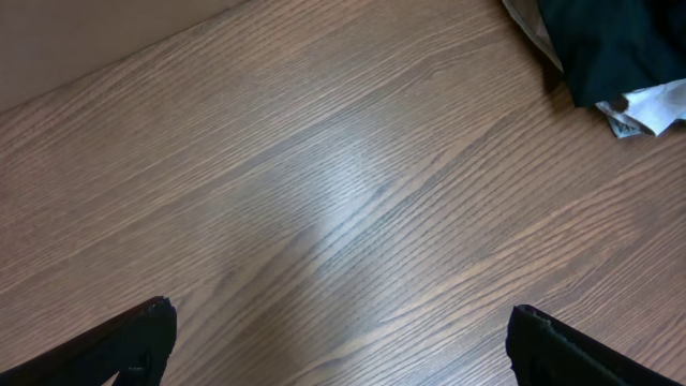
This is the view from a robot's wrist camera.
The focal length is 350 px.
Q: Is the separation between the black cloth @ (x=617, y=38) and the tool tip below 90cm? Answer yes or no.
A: yes
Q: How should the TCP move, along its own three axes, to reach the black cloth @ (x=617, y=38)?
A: right: 26.0cm, up: 6.1cm and forward: 28.9cm
